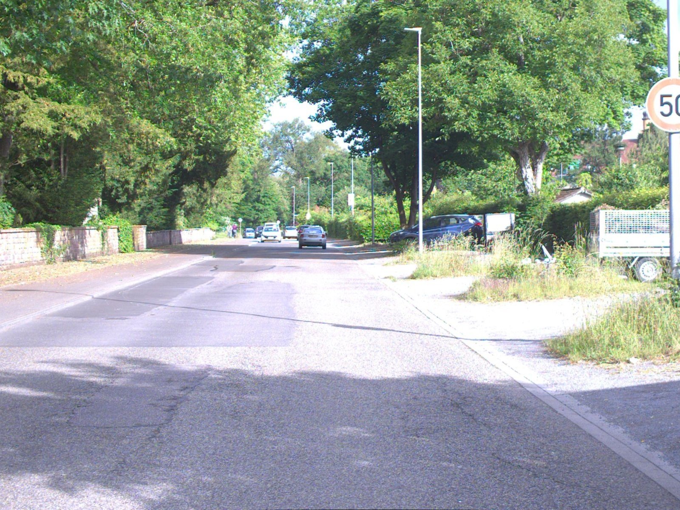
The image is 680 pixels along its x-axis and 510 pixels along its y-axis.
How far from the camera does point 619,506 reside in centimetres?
705

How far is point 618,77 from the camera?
175 ft

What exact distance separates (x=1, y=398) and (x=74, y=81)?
35.4 meters

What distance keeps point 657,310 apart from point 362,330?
442cm

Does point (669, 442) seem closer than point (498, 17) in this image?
Yes

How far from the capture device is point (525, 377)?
13.2 metres

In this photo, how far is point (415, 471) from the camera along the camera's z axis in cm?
793

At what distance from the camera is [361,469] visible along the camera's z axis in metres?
7.94

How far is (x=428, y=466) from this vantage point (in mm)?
8209

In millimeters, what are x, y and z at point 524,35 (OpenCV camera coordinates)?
(6749, -8000, 53151)

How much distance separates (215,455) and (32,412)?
2.35 m

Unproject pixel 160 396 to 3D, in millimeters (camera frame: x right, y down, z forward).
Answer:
(-1369, 1070, 11107)

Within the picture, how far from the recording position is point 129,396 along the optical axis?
1117 centimetres

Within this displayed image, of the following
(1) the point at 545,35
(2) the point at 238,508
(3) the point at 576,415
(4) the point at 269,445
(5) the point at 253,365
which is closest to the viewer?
(2) the point at 238,508

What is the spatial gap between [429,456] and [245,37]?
3902cm

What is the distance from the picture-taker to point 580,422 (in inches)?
396

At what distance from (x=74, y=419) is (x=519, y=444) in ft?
9.97

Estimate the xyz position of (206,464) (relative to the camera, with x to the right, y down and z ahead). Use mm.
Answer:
(-737, 1150, 8051)

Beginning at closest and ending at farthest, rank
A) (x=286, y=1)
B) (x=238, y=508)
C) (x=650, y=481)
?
(x=238, y=508)
(x=650, y=481)
(x=286, y=1)

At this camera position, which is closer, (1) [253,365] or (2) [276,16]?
(1) [253,365]

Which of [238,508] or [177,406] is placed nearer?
[238,508]

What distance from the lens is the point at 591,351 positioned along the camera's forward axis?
14.8m

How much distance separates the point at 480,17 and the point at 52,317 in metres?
36.4
